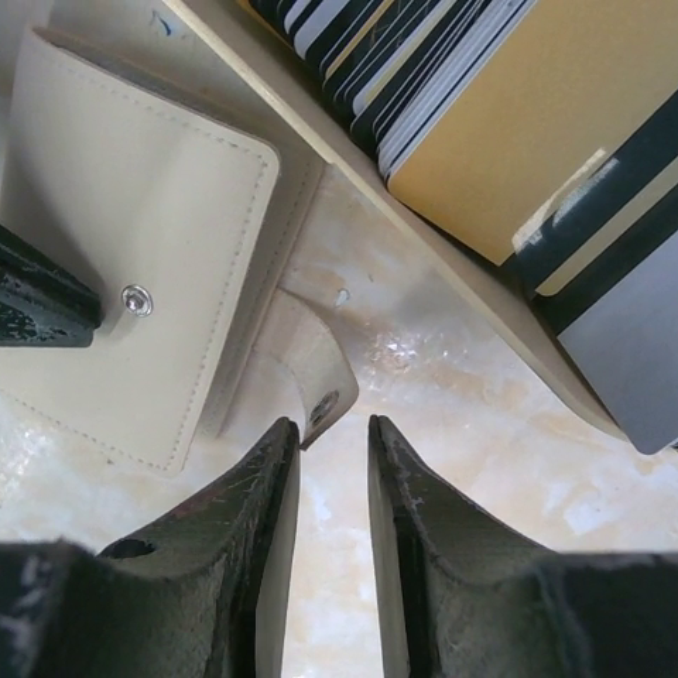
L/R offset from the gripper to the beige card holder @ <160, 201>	1.6 inches left
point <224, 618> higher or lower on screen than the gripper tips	lower
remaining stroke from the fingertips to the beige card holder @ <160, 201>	1.6 inches
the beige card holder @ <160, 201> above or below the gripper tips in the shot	above
